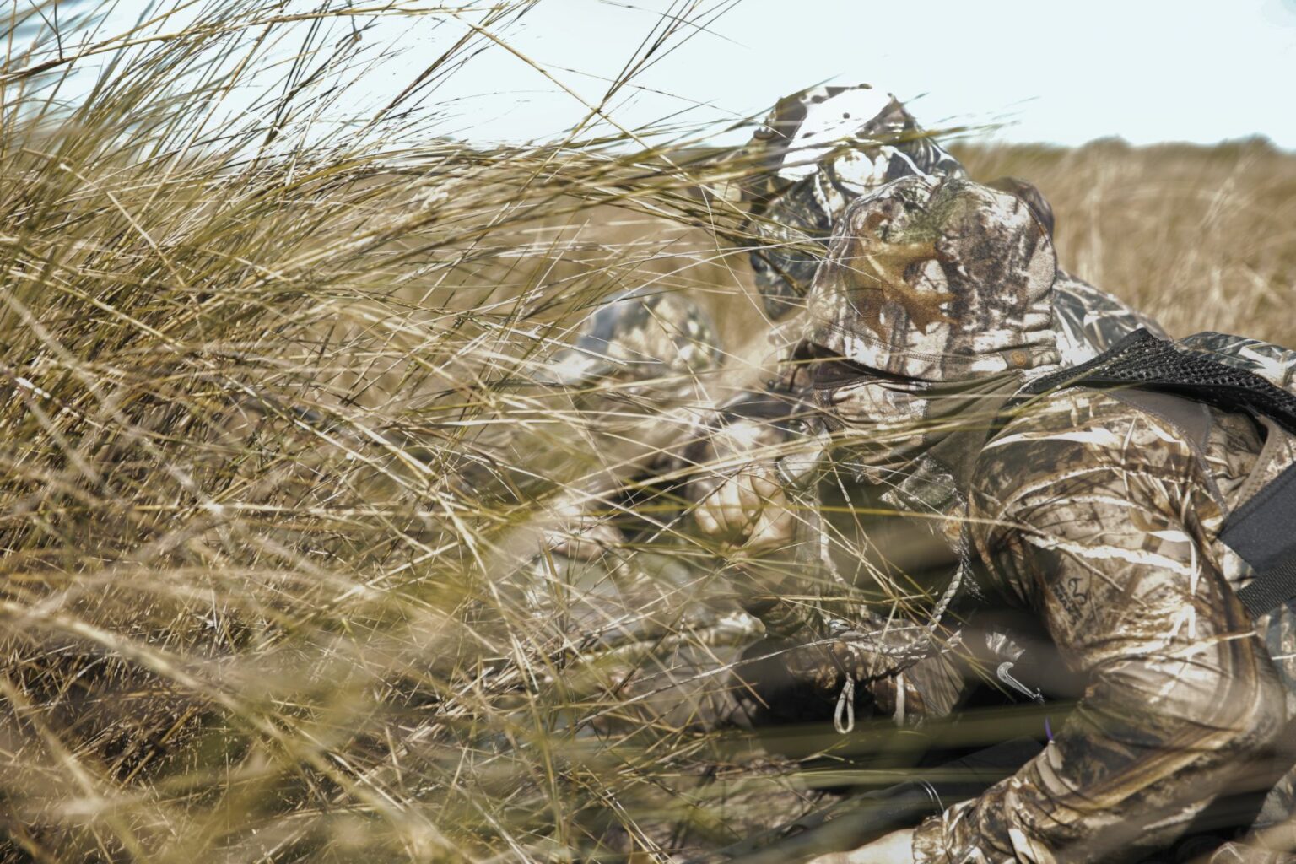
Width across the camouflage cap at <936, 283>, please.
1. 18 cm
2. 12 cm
1. 18 cm
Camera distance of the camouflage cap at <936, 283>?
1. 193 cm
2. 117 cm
2. 117 cm
